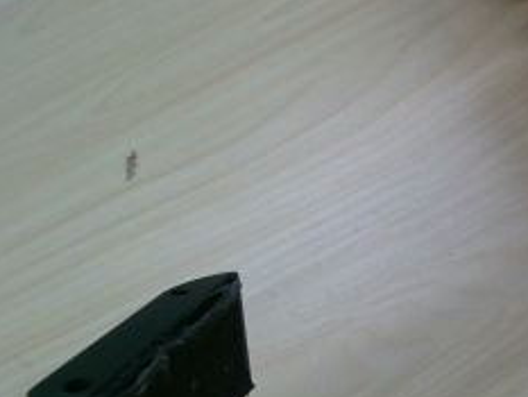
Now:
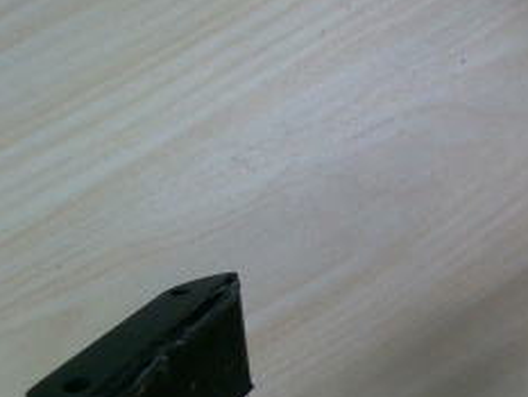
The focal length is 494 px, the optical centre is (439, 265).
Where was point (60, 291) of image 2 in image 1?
out of view
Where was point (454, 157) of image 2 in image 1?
[442, 319]
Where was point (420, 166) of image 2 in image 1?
[419, 324]
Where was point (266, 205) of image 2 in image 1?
[311, 345]
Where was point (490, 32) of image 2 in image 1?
[470, 236]
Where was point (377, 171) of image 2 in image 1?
[389, 326]
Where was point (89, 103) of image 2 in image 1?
[199, 269]
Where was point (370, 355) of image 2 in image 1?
out of view
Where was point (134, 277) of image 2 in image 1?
hidden
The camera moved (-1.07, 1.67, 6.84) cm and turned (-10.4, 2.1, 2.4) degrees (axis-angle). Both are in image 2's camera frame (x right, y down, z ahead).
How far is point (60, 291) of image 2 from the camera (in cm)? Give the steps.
Same point in image 1: out of view, so can't triangulate
Depth by eye ≈ 15.3 cm
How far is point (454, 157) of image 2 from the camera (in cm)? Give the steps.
Same point in image 1: (442, 319)
Lens distortion: small
Without the rotation = (442, 319) rotated by (10.4, -2.1, -2.4) degrees = (424, 229)
Shift in y = 229 − 157 = 72 px
Pixels from centre = 229 − 265 = -36 px
Depth = (focal length × move down − pixels from centre × move ahead) ÷ shift = (494 × 1.67 − (-36) × 6.84) ÷ 72 = (824.98 − (-246.24)) ÷ 72 = 1071.22 ÷ 72 = 14.9 cm
